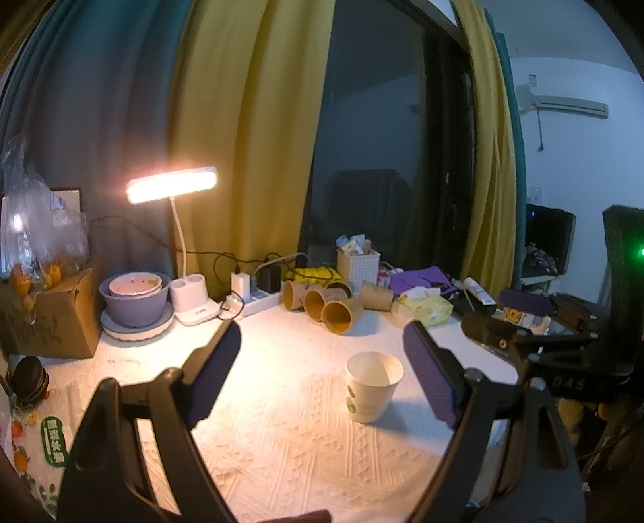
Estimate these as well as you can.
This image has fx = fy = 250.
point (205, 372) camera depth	80mm
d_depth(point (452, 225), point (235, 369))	749mm
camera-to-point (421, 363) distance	96mm
